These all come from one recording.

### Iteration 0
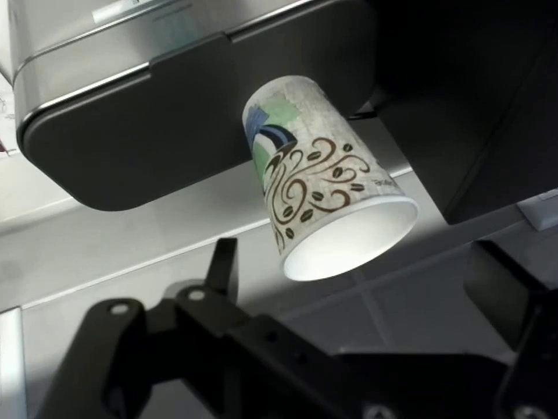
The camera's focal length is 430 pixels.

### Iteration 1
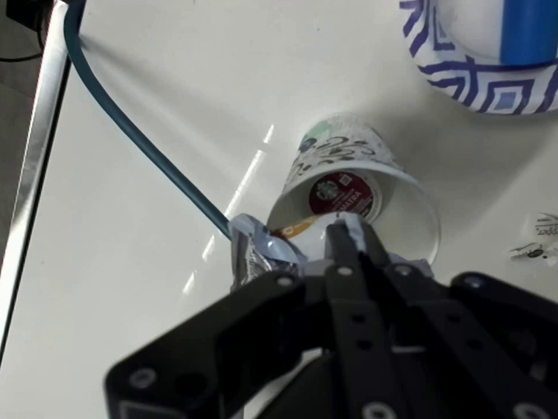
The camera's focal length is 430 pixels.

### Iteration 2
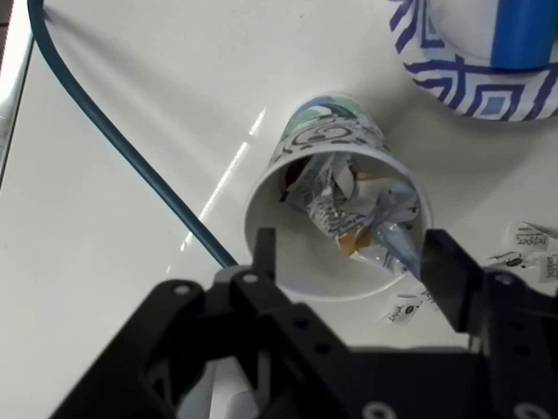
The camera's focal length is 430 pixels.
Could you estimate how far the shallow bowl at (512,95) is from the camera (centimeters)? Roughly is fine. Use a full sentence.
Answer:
Seen from the camera, the shallow bowl at (512,95) lies at a depth of 24 cm.
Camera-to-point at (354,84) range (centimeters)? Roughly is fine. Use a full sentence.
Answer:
The camera is separated from the point at (354,84) by 27 cm.
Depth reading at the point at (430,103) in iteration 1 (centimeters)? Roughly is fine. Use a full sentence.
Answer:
Looking through the camera, the point at (430,103) in iteration 1 is about 29 cm away.
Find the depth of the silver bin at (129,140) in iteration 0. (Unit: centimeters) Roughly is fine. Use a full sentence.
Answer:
The camera sees the silver bin at (129,140) in iteration 0 at a depth of 28 cm.
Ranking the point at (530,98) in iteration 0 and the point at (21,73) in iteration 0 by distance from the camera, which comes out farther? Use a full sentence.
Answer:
Comparing the point at (21,73) in iteration 0 and the point at (530,98) in iteration 0, the more distant object is the point at (21,73) in iteration 0.
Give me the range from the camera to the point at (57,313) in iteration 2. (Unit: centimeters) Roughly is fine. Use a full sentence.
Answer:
Relative to the camera, the point at (57,313) in iteration 2 sits at a depth of 42 cm.
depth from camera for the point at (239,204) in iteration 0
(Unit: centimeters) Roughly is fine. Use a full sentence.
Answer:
From where the picture was taken, the point at (239,204) in iteration 0 is about 47 cm away.
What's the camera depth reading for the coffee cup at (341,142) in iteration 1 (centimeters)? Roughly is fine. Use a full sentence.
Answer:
The coffee cup at (341,142) in iteration 1 sits 23 cm from the camera.
